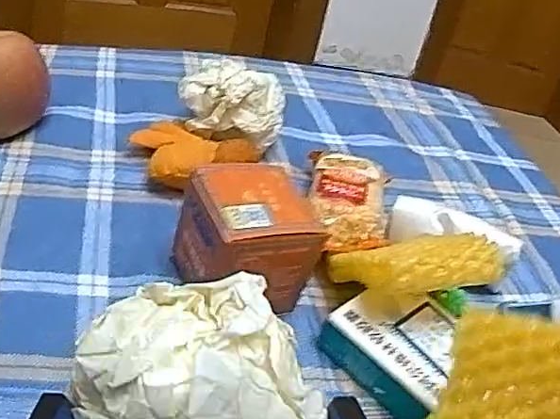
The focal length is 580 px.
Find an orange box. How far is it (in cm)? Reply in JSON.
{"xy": [247, 217], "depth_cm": 21.2}
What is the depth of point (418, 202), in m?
0.281
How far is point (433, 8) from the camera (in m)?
1.590
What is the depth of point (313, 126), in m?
0.386
